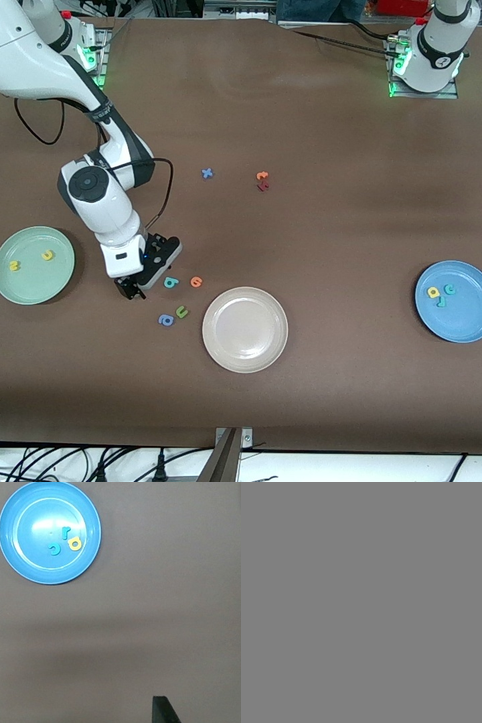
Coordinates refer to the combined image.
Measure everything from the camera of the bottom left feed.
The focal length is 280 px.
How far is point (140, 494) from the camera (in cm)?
54.3
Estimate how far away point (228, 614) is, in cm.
57.9
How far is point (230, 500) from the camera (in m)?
0.55
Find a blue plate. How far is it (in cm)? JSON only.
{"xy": [29, 561], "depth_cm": 55.5}
